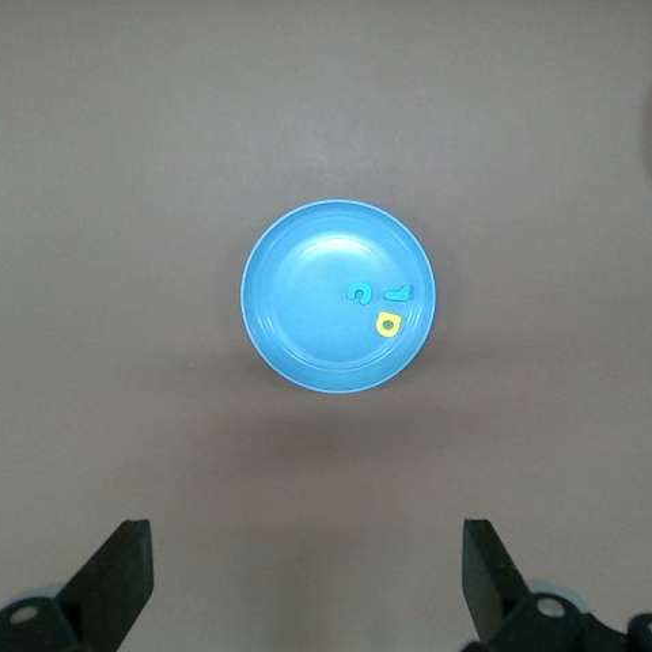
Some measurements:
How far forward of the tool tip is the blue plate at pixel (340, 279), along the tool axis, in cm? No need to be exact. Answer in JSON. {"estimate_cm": 40}
